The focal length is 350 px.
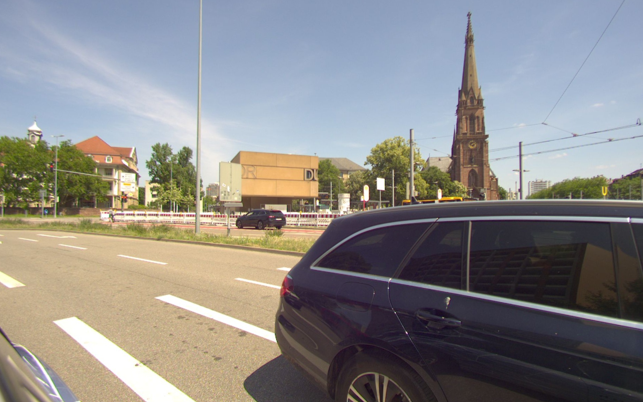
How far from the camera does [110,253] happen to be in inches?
458

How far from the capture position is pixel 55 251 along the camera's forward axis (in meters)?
12.5

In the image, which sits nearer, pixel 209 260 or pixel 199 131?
pixel 209 260

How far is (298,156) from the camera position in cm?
4006

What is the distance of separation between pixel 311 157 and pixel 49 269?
33.0 meters

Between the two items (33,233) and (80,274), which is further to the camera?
(33,233)

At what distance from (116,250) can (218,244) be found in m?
3.57

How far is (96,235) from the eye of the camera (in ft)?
64.0

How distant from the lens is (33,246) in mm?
14440

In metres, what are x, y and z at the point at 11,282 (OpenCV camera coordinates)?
(-6.30, 1.60, 7.02)

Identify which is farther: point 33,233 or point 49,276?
point 33,233

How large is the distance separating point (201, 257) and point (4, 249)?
30.4 ft

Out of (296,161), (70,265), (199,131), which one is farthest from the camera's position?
(296,161)

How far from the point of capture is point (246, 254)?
11.0m

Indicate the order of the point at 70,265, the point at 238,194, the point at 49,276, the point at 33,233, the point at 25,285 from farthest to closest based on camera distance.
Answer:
the point at 33,233 → the point at 238,194 → the point at 70,265 → the point at 49,276 → the point at 25,285

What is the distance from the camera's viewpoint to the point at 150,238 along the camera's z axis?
53.1ft

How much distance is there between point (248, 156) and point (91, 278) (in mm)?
31334

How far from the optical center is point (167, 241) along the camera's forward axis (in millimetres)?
14993

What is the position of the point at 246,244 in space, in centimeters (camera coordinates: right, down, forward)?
(-276, 155, 1269)

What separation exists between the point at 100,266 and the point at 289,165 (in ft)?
102

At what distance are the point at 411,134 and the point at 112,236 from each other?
20.0 m

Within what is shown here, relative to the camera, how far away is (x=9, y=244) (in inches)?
606

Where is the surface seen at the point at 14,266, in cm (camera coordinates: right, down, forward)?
(-829, 171, 934)
